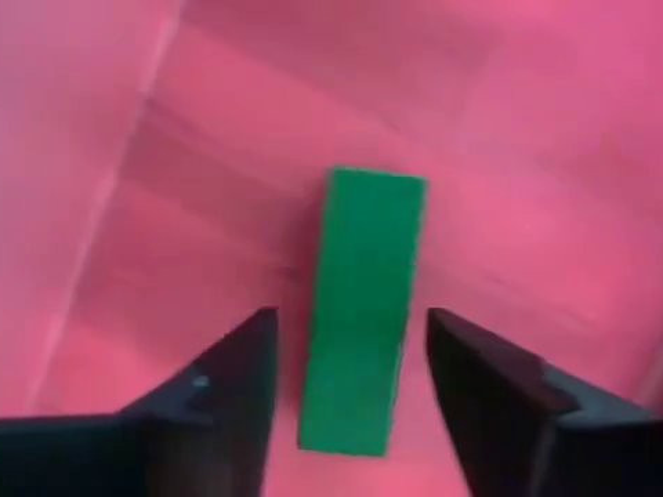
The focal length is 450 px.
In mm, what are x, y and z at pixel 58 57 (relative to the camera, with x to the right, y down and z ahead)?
(-72, -50, 116)

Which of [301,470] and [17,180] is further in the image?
[301,470]

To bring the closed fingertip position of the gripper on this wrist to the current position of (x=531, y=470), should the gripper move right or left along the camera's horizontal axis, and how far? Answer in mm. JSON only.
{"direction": "right", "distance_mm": 21}

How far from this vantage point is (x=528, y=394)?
6.6cm

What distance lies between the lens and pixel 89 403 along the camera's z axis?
0.130m

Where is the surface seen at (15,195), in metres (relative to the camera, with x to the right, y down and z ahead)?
(-0.086, -0.015, 0.120)

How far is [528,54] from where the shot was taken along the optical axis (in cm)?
12.8

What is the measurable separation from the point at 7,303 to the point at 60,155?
0.045 m

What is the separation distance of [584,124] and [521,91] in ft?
0.071

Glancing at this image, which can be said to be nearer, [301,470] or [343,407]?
[343,407]

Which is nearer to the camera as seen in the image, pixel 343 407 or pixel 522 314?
pixel 343 407

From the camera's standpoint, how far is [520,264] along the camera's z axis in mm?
136

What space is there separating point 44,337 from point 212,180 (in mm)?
66

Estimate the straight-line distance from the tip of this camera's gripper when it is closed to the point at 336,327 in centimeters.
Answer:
0.7

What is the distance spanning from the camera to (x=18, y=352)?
0.126m

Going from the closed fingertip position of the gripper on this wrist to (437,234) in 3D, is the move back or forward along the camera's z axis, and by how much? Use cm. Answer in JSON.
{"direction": "forward", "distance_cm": 2.3}

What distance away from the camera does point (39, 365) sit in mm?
127

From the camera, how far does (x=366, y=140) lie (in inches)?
4.99

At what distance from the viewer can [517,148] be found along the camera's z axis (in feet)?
0.430

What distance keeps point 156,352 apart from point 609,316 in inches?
5.46

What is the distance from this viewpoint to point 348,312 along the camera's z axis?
10.9cm

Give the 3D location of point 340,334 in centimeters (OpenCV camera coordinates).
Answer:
(0.2, 2.1, 11.0)

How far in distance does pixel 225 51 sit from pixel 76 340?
92mm

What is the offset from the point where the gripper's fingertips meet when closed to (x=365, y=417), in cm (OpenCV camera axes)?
(0.0, 2.4, 0.3)

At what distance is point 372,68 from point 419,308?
0.232 feet
